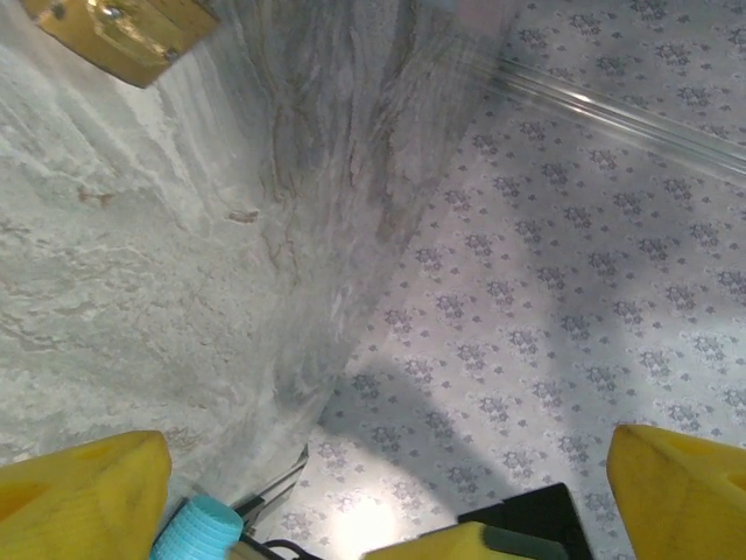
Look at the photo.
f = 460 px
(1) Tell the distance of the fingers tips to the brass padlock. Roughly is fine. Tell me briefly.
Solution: My estimate: 10 centimeters.
